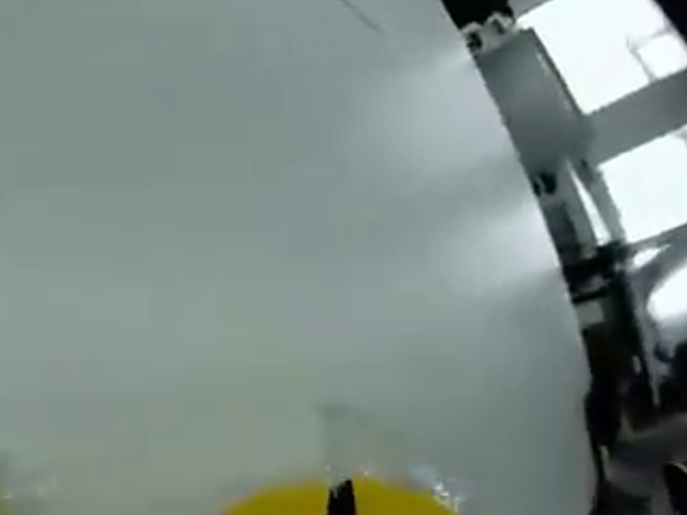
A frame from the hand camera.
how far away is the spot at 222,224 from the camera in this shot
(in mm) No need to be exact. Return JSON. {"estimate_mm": 177}
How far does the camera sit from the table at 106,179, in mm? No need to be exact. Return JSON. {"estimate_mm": 142}
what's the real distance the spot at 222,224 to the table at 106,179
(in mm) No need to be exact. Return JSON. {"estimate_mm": 51}
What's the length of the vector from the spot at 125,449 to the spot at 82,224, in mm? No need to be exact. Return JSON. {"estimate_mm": 72}
